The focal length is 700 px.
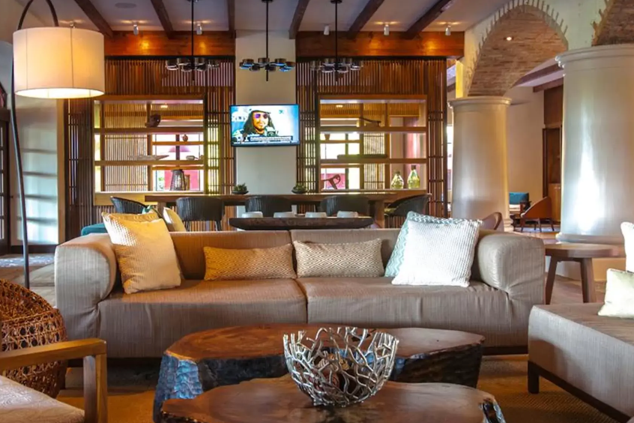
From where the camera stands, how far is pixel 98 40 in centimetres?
381

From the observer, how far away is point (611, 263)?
7.41 metres

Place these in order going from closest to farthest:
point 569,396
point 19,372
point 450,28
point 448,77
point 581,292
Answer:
1. point 19,372
2. point 569,396
3. point 581,292
4. point 450,28
5. point 448,77

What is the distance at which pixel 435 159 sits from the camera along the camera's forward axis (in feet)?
37.3

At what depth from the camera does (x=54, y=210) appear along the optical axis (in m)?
10.3

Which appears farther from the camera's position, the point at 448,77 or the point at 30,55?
the point at 448,77

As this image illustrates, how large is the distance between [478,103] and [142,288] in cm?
811

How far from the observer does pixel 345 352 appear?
2.10m

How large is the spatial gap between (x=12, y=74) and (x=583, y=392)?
11.0 ft

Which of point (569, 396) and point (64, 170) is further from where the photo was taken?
point (64, 170)

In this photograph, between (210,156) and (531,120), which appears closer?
(210,156)

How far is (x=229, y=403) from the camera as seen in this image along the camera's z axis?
2.08m

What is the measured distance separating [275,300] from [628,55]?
5.03m

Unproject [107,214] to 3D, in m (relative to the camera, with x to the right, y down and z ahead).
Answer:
(-1.26, 0.02, 4.11)

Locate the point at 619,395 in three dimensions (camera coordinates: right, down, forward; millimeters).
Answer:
(1112, 678, 2648)

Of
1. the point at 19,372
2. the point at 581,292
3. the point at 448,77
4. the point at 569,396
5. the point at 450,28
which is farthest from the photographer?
the point at 448,77

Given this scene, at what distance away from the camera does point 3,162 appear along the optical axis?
969 centimetres

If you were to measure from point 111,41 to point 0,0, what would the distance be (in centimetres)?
270

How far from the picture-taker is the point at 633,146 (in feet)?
22.8

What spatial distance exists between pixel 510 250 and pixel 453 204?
720 centimetres

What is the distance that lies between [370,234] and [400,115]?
24.3 ft

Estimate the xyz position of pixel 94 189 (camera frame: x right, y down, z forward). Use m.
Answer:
(-3.54, -0.35, 10.90)

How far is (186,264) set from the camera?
14.4ft
